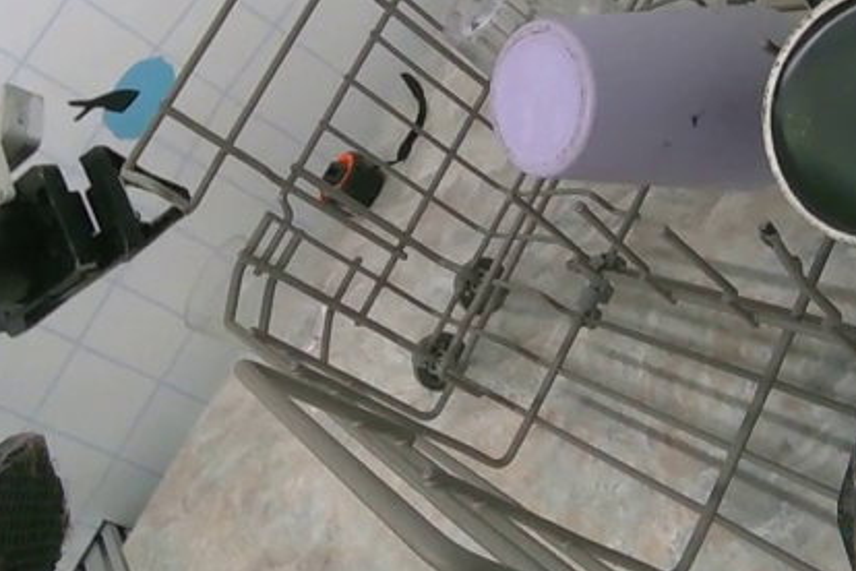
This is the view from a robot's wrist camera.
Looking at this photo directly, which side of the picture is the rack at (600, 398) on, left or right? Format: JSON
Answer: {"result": "right"}
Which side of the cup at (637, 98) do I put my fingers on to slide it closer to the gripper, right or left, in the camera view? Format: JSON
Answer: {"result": "right"}
